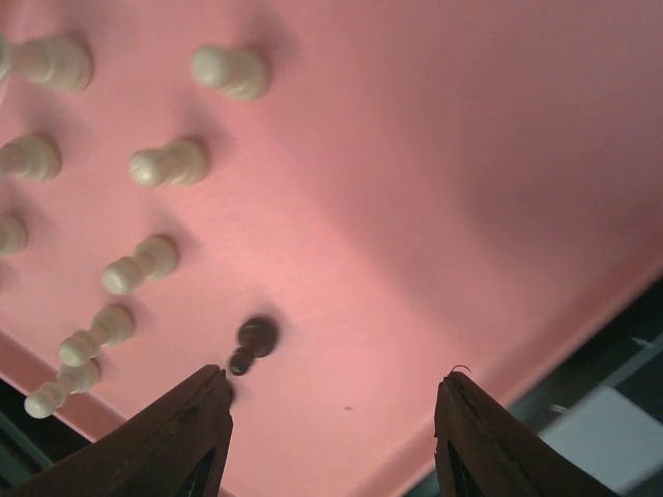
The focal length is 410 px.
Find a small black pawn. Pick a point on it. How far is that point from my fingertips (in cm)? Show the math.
Where the fingertips would meet: pixel (336, 391), depth ≈ 9.5 cm
Small black pawn: pixel (259, 333), depth ≈ 15.3 cm
Forward = object depth − fingertip depth = 15.3 − 9.5 = 5.8 cm
Right of the fingertips ≈ -2.8 cm
Down from the fingertips ≈ -0.1 cm
Total distance = √(forward² + right² + down²) = √(5.8² + (-2.8)² + (-0.1)²) = 6.4 cm
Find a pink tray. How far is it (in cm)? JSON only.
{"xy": [436, 197], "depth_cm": 13.1}
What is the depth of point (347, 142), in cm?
13.1
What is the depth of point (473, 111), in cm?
12.1
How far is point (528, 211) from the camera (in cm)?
12.7
